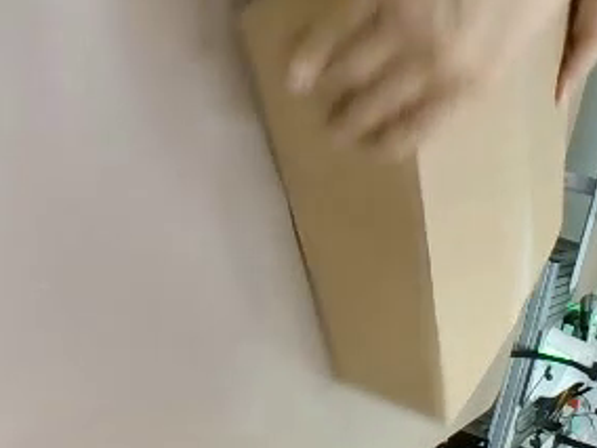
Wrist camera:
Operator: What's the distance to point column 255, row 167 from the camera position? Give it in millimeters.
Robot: 447
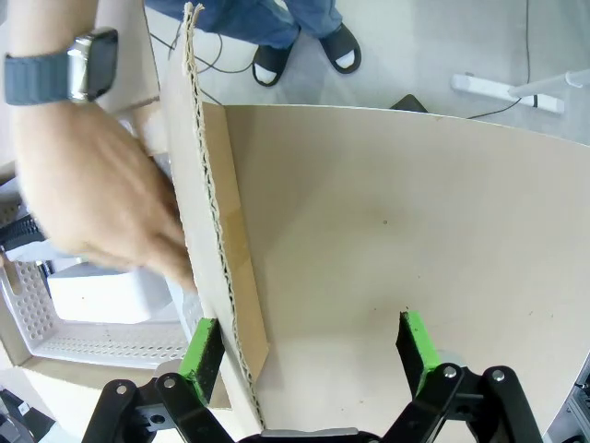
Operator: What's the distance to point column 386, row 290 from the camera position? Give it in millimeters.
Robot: 301
